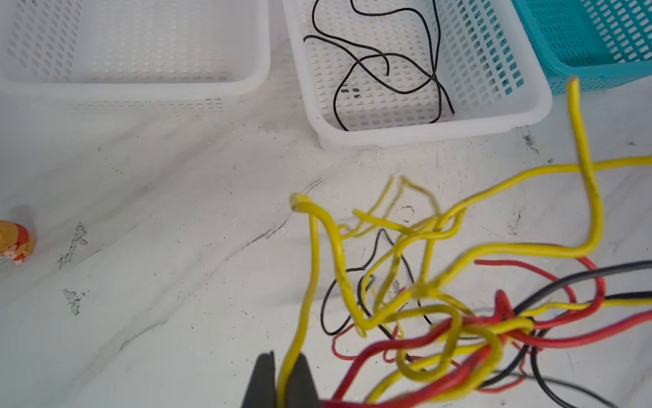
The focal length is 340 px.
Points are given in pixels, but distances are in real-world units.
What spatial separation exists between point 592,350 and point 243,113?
472mm

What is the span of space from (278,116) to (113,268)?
249mm

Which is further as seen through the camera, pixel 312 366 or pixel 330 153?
pixel 330 153

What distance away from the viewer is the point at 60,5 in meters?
0.351

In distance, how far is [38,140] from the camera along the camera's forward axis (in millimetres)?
350

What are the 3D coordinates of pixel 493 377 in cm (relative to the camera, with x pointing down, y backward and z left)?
(16.8, -39.3, -17.0)

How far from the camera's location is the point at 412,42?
496 mm

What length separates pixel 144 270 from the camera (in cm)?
34.2

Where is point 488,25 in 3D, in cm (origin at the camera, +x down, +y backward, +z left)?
(-20.2, -42.7, -19.3)

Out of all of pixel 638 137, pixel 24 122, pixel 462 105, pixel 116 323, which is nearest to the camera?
pixel 116 323

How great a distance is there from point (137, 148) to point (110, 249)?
0.113 meters

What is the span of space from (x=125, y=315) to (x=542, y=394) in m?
0.439

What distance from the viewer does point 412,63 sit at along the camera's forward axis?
0.480 meters

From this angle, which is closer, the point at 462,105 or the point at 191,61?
the point at 191,61

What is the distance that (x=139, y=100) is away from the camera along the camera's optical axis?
0.939 feet

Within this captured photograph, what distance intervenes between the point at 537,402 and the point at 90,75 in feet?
1.989

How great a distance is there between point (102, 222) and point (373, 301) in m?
0.305

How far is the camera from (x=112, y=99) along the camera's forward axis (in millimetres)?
281

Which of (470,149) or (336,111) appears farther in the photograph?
(470,149)

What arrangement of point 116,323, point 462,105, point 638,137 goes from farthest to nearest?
1. point 638,137
2. point 462,105
3. point 116,323

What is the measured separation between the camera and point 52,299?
315 millimetres

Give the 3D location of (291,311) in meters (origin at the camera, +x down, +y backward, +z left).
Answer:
(0.106, -0.365, 0.038)

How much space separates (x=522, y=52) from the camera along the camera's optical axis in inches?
15.61
